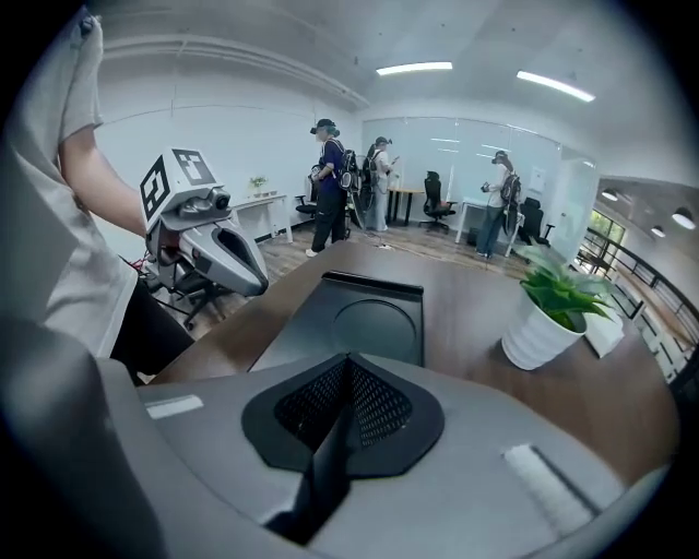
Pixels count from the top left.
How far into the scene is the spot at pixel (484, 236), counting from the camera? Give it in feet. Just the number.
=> 6.8
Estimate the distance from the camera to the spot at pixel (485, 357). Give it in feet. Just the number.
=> 0.6
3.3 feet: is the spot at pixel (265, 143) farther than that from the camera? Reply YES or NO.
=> YES.
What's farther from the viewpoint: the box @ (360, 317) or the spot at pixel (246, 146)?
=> spot at pixel (246, 146)
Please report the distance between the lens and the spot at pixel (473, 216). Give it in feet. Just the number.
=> 8.6
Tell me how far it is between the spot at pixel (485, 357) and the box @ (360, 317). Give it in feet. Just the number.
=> 0.6
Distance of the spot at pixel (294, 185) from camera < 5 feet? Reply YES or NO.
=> NO.
